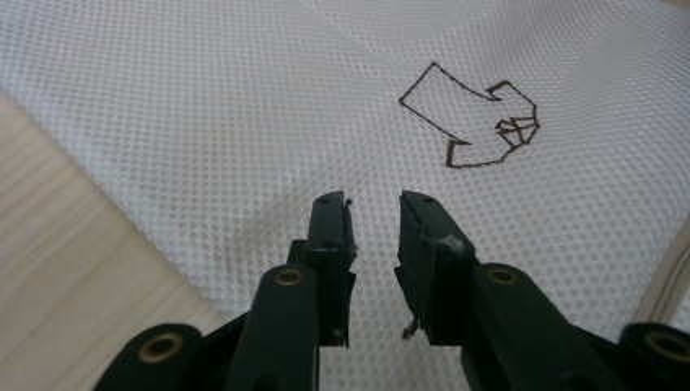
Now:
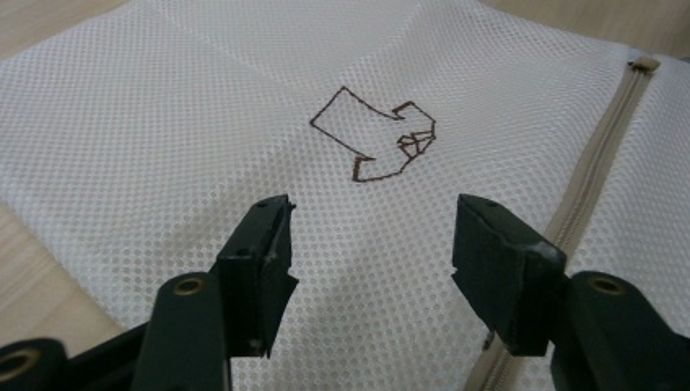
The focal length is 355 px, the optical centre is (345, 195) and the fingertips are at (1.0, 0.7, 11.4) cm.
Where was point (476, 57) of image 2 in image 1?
[576, 32]
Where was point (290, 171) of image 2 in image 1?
[380, 153]
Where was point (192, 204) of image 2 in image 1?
[279, 180]
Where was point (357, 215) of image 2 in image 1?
[452, 205]
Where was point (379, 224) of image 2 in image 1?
[479, 214]
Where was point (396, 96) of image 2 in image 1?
[490, 74]
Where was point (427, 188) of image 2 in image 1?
[535, 181]
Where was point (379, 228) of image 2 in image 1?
[480, 220]
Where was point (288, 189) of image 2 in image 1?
[379, 172]
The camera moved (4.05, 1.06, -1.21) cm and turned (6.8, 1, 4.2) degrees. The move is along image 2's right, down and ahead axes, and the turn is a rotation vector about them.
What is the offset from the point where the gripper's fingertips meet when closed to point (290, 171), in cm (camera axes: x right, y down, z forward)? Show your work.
Match in image 1: (380, 153)
Lens distortion: small
Without the rotation = (380, 153) rotated by (-6.8, -1, -4.2) degrees = (372, 193)
Disparity in x = 372 - 290 = 82 px
Pixels from centre = 372 - 345 = 27 px
Depth = (focal length * move right - pixels from centre * move ahead) / disparity = (355 * 4.05 - 27 * (-1.21)) / 82 = (1437.75 - (-32.67)) / 82 = 1470.42 / 82 = 17.9 cm
Right of the camera = (x - centre x) * depth / focal length = (290 - 345) * 17.9 / 355 = -2.8 cm
Down from the camera = (y - centre y) * depth / focal length = (171 - 195) * 17.9 / 355 = -1.2 cm
From the fingertips = (right, down, depth) - fingertips = (-2.8, -1.2, 17.9) - (1.0, 0.7, 11.4) = (-3.8, -1.9, 6.5) cm
Between the fingers? no
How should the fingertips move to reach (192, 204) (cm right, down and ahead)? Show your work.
Match in image 1: (279, 180)
Lens distortion: small
Without the rotation = (279, 180) rotated by (-6.8, -1, -4.2) degrees = (273, 227)
Disparity in x = 273 - 192 = 81 px
Pixels from centre = 273 - 345 = -72 px
Depth = (focal length * move right - pixels from centre * move ahead) / disparity = (355 * 4.05 - (-72) * (-1.21)) / 81 = (1437.75 - 87.12) / 81 = 1350.63 / 81 = 16.7 cm
Right of the camera = (x - centre x) * depth / focal length = (192 - 345) * 16.7 / 355 = -7.2 cm
Down from the camera = (y - centre y) * depth / focal length = (204 - 195) * 16.7 / 355 = 0.4 cm
From the fingertips = (right, down, depth) - fingertips = (-7.2, 0.4, 16.7) - (1.0, 0.7, 11.4) = (-8.2, -0.3, 5.3) cm
Between the fingers? no
